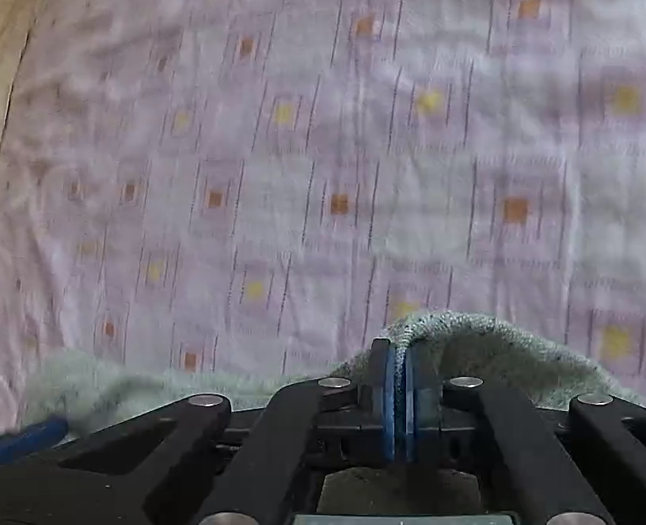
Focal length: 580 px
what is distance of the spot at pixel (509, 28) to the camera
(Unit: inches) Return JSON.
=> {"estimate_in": 8.8}
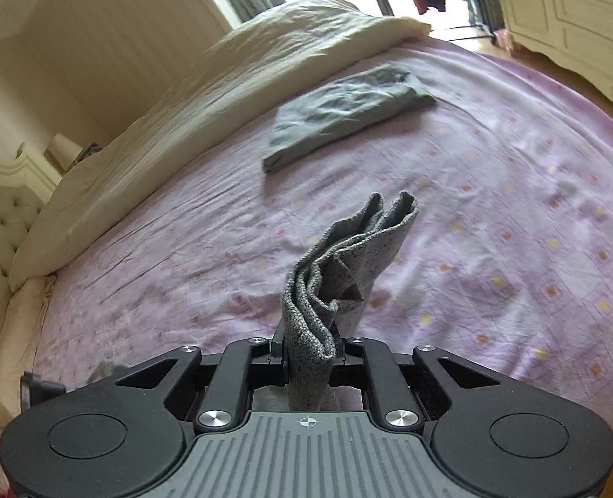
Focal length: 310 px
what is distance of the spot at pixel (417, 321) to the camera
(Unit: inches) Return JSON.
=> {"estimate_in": 11.3}
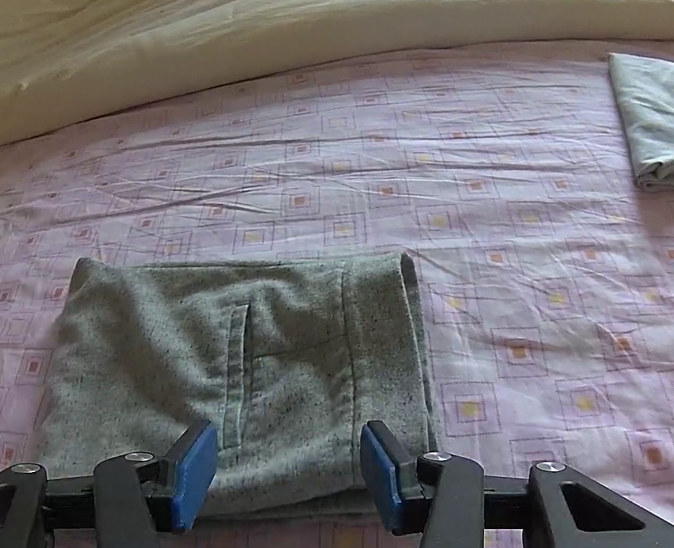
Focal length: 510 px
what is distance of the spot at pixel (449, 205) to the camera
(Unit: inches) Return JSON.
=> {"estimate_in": 17.9}
